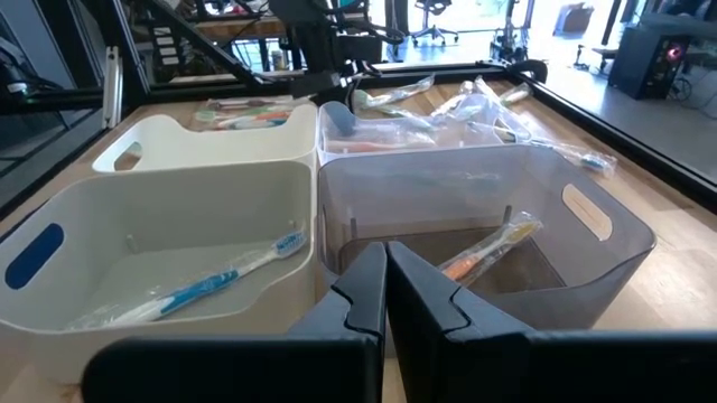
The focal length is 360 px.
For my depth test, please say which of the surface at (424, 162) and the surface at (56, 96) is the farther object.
the surface at (56, 96)
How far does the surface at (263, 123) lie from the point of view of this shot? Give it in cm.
57.6 cm
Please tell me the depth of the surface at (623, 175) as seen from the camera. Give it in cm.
42.0 cm
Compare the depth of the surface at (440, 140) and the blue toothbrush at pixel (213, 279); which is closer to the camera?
the blue toothbrush at pixel (213, 279)
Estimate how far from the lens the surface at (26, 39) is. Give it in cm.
227.1 cm
